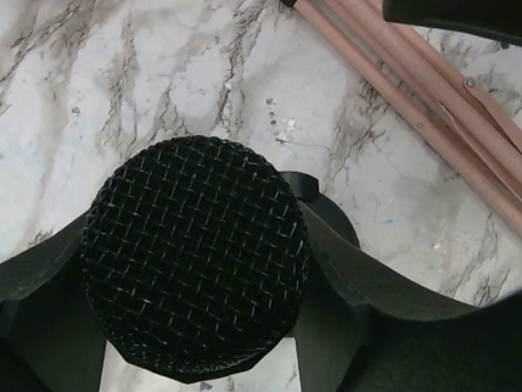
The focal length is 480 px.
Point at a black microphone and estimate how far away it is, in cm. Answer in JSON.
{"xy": [197, 248], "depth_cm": 10.5}
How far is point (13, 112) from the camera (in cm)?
41.8
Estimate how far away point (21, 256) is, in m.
0.10
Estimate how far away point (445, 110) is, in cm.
34.2
